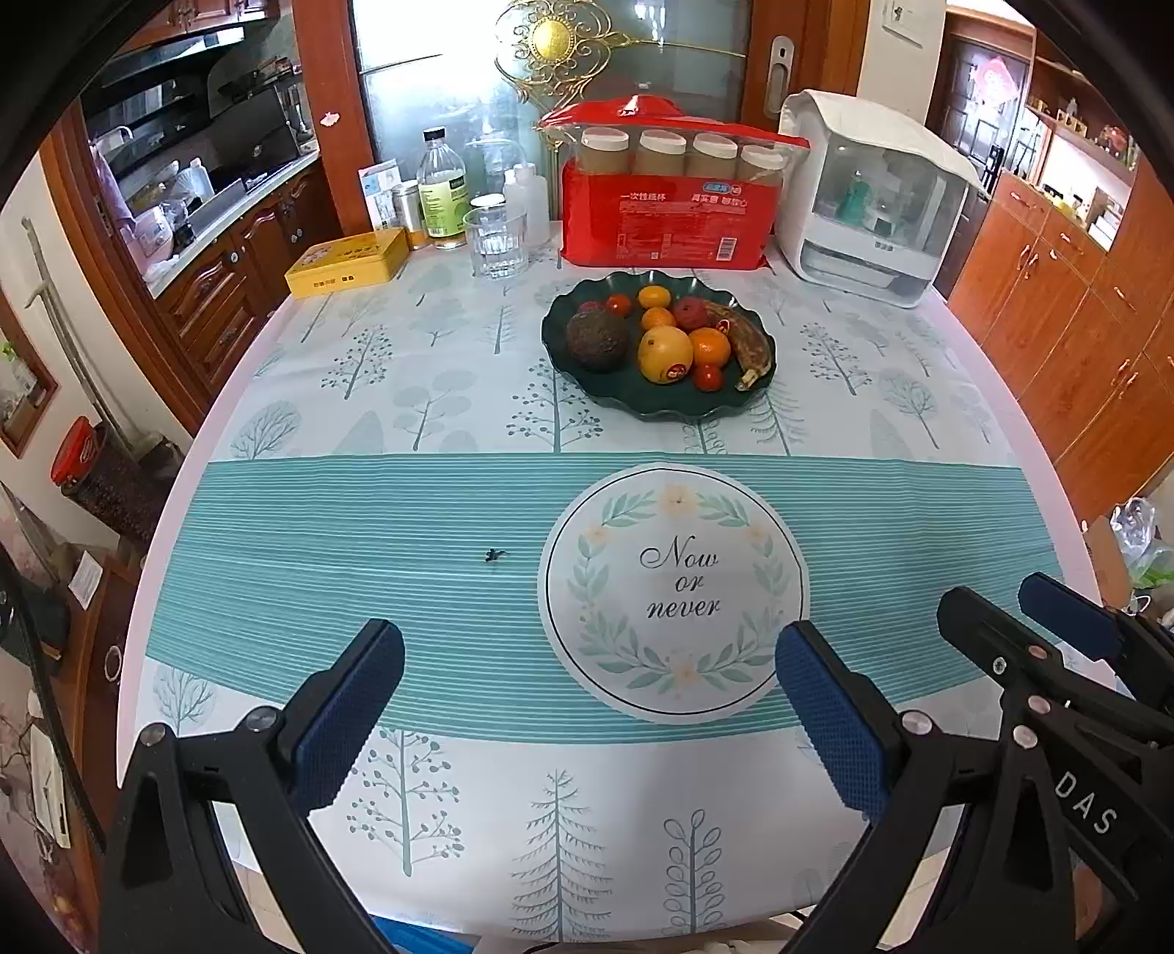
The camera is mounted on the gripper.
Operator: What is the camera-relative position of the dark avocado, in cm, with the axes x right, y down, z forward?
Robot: [1.1, -14.3, 38.4]
